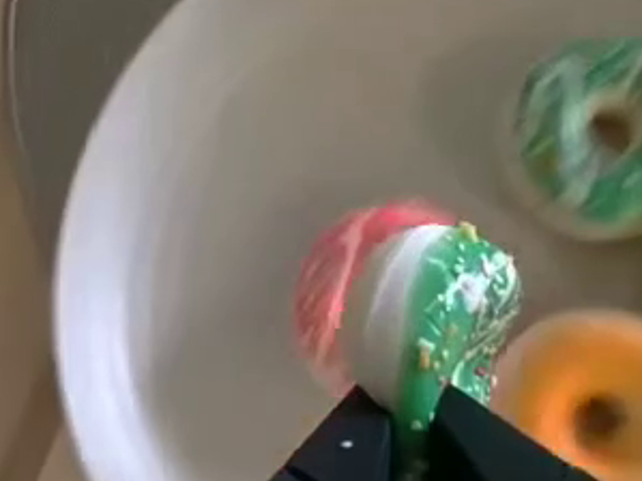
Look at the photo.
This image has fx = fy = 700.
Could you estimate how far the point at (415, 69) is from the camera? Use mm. approximately 189 mm
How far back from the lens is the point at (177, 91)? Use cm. approximately 18.3 cm
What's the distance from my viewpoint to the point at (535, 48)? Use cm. approximately 18.3 cm
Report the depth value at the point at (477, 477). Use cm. approximately 7.1 cm
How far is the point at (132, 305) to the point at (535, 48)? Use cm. approximately 12.3 cm
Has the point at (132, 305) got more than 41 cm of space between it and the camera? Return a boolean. false
